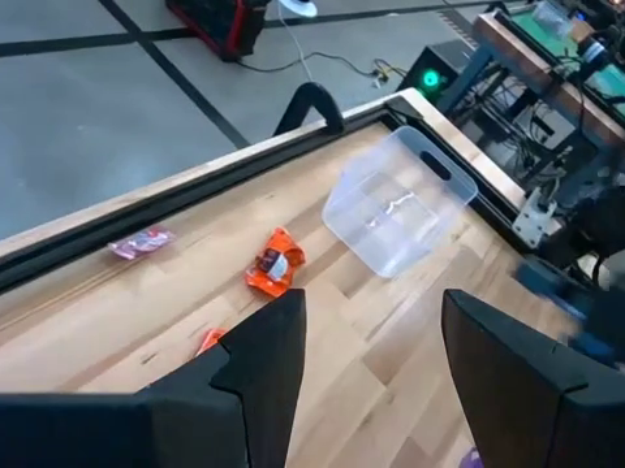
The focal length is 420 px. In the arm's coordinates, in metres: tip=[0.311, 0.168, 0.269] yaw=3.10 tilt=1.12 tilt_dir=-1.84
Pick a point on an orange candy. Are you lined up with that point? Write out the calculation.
Orange candy: pixel (271, 261)
Going straight down, the gripper lands: below the picture
Gap right in the picture ≈ 0.028 m
Gap up in the picture ≈ 0.202 m
Picture right, in the arm's axes = (cos(yaw), sin(yaw)) = (cos(3.10), sin(3.10)) = (-0.999, 0.042)
Picture up, in the arm's axes = (-sin(yaw), cos(yaw)) = (-0.042, -0.999)
Move = gap right × picture right + gap up × picture up = 0.028 × (-0.999, 0.042) + 0.202 × (-0.042, -0.999) = (-0.036, -0.201) m
Target = tip + move = (0.311, 0.168) + (-0.036, -0.201) = (0.275, -0.033) m
Distance to move = √((-0.036)² + (-0.201)²) = 0.204 m
Lined up (within 0.02 m)? 0.204 ≥ 0.02, so no
